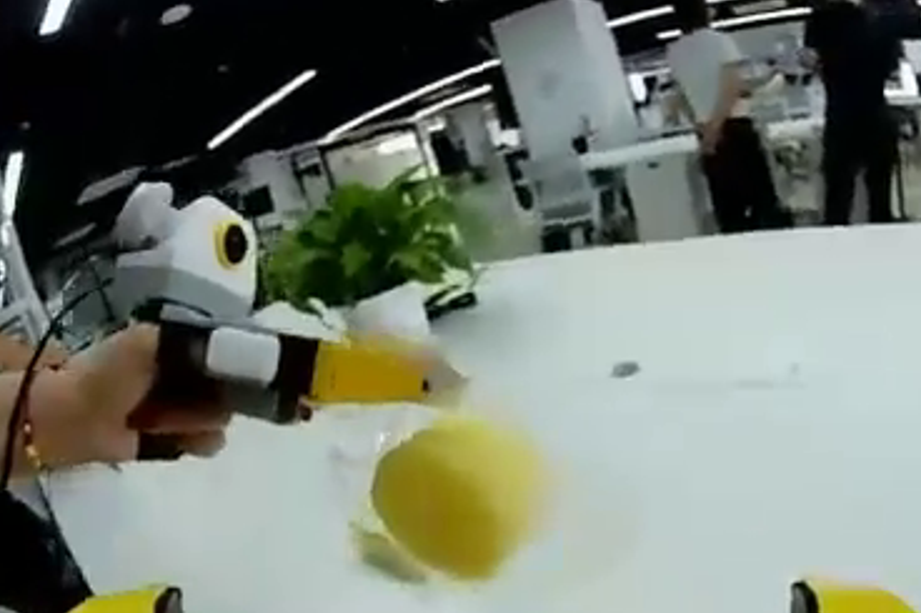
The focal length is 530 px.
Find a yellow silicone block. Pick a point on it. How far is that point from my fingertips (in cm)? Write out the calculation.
Where the fingertips would meet: pixel (531, 576), depth ≈ 12.8 cm
Yellow silicone block: pixel (454, 496), depth ≈ 22.2 cm
Ahead = object depth - fingertip depth = 22.2 - 12.8 = 9.4 cm
Right of the fingertips ≈ -2.6 cm
Down from the fingertips ≈ 0.3 cm
Distance = sqrt(ahead^2 + right^2 + down^2) = sqrt(9.4^2 + (-2.6)^2 + 0.3^2) = 9.8 cm
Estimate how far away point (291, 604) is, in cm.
43.5
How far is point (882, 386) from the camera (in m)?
0.434
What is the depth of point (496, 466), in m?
0.227
